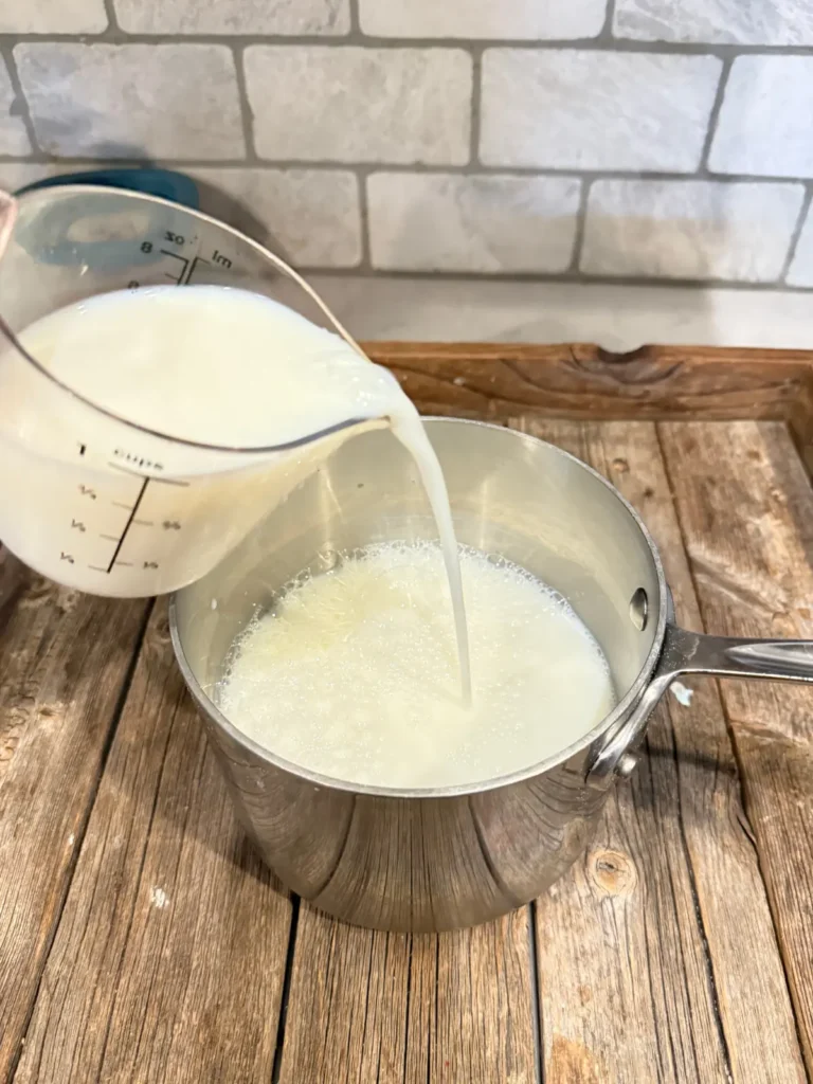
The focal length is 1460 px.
Compared with the white liquid at (404, 673), is the spot at pixel (783, 320) closer to the camera? -> no
Which one is less deep in the scene, the spot at pixel (580, 364) or the weathered wood plank at (410, 1005)? -> weathered wood plank at (410, 1005)
I'm trying to figure out if the spot at pixel (213, 270) or the spot at pixel (220, 155) is closer to the camera. Which? -> spot at pixel (213, 270)
